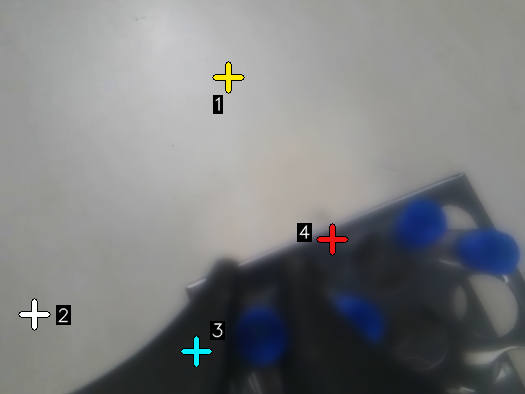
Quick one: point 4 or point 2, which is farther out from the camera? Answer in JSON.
{"value": "point 2"}
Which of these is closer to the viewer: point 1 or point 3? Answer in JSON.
{"value": "point 3"}
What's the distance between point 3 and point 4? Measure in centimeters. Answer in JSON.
{"value_cm": 7.7}
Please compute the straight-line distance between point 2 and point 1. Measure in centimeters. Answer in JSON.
{"value_cm": 17.7}
